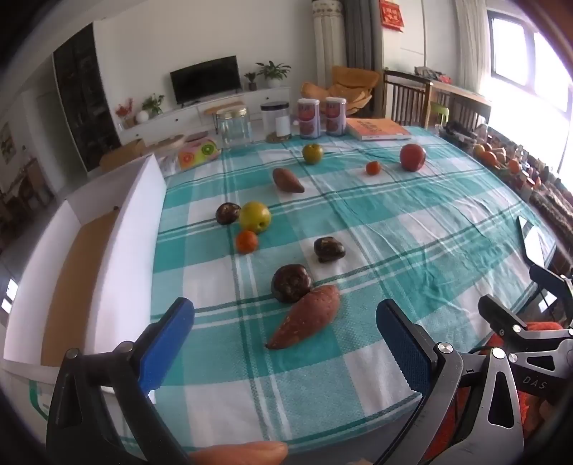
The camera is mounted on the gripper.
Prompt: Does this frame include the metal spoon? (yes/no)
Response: no

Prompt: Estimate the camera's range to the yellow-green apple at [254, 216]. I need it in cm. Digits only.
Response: 31.9

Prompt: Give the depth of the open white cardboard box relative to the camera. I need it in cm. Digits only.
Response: 22.4

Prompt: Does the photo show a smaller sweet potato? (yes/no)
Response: yes

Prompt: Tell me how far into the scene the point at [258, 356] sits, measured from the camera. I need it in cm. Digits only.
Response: 20.9

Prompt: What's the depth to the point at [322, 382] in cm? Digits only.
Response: 18.4

